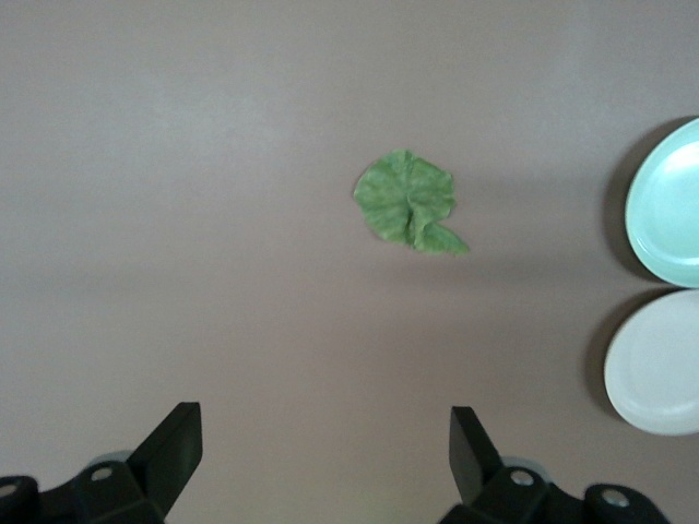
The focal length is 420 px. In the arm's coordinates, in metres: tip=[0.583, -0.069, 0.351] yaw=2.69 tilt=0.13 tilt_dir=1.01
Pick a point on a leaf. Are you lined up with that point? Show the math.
Leaf: pixel (404, 193)
Spot straight below the gripper: (348, 252)
Gap right in the picture ≈ 0.067 m
Gap up in the picture ≈ 0.070 m
Picture right, in the arm's axes = (cos(yaw), sin(yaw)) = (cos(2.69), sin(2.69)) = (-0.900, 0.436)
Picture up, in the arm's axes = (-sin(yaw), cos(yaw)) = (-0.436, -0.900)
Move = gap right × picture right + gap up × picture up = 0.067 × (-0.900, 0.436) + 0.070 × (-0.436, -0.900) = (-0.091, -0.034) m
New position = tip + move = (0.583, -0.069) + (-0.091, -0.034) = (0.492, -0.103) m
Distance to move = √((-0.091)² + (-0.034)²) = 0.097 m
Lined up (within 0.02 m)? 0.097 ≥ 0.02, so no
